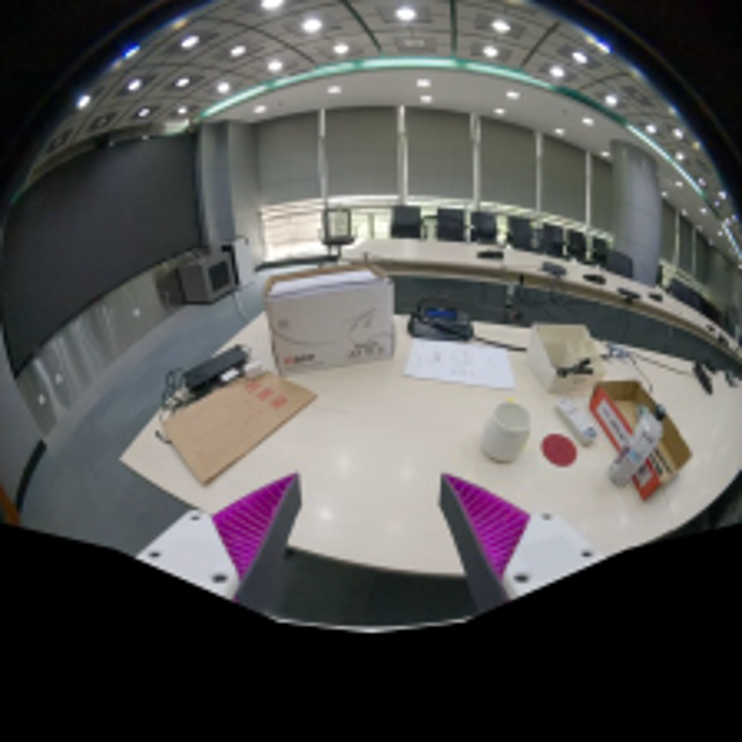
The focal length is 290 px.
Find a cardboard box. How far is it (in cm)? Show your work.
Pixel: (342, 316)
Opposite edges: (268, 326), (393, 308)
Size in pixels = √((393 − 268)² + (326 − 308)²) = 126 px
Physical size ≈ 31.4 cm
Depth = focal length × physical size ÷ size in pixels = 290 × 31.4 ÷ 126 = 72.3 cm
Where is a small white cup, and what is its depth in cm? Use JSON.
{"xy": [515, 419], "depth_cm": 51.8}
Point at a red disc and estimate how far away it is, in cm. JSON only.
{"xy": [558, 448], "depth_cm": 50.4}
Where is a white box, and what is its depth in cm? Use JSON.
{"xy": [551, 346], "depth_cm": 69.0}
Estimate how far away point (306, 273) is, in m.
0.810
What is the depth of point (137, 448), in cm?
51.3
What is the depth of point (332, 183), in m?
4.319
